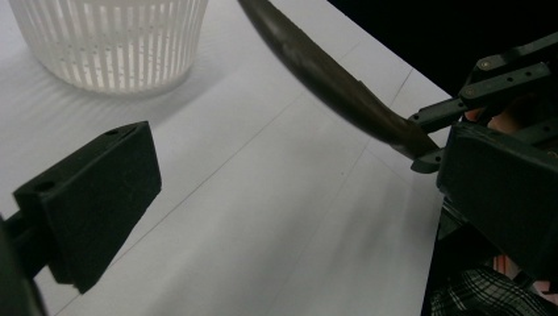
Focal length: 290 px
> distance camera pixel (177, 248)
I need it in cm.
About 18.5 cm
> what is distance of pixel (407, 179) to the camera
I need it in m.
About 0.318 m
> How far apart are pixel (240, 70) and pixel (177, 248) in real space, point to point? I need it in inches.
About 7.6 in
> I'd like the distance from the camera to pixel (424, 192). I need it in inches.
About 12.5 in
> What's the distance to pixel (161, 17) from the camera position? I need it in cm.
About 18.5 cm
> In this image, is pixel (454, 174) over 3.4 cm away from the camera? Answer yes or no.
Yes
